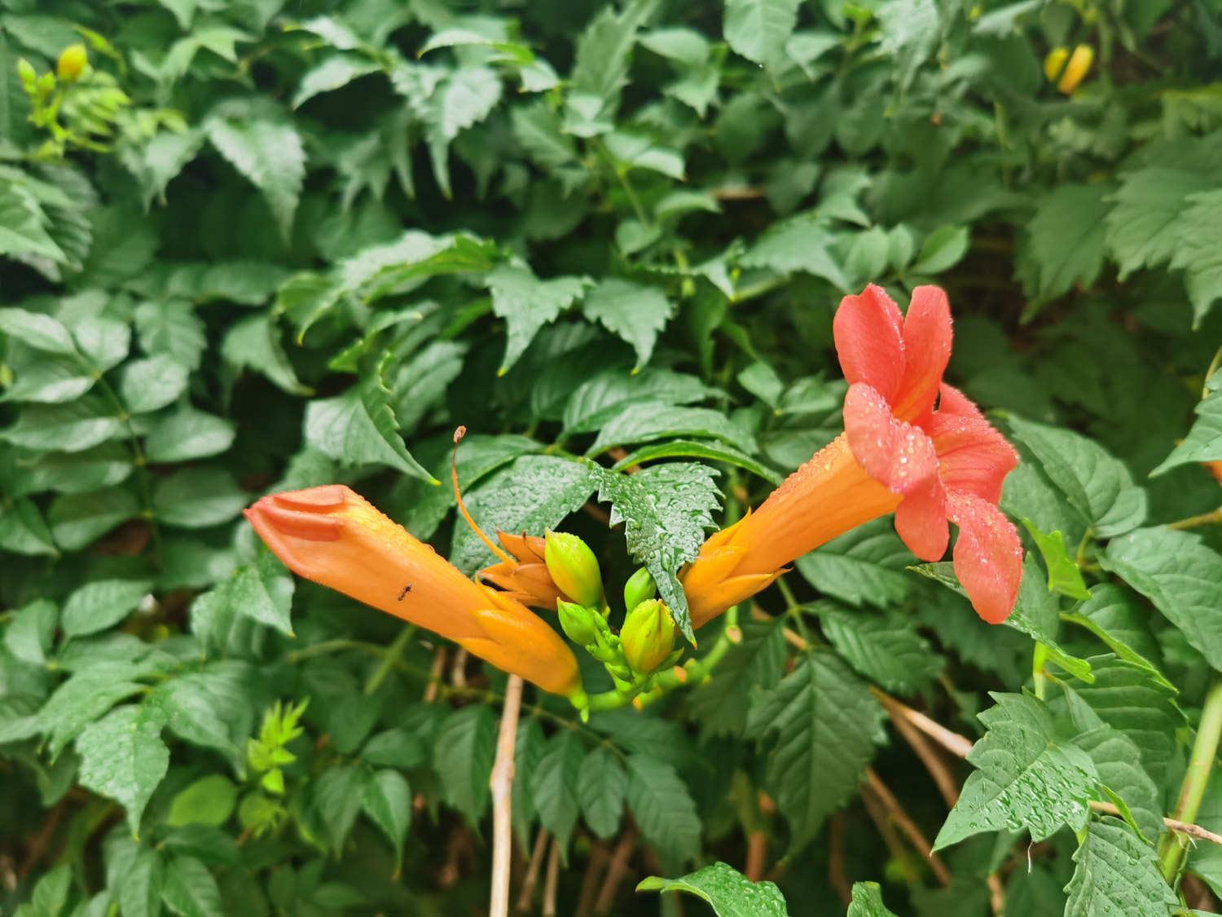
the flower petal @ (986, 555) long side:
0.022 m
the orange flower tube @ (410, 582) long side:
0.070 m
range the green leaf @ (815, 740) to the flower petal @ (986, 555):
0.074 m
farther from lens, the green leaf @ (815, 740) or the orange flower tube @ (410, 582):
the green leaf
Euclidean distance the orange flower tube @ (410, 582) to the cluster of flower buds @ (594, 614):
0.035 m
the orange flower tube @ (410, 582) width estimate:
0.015 m
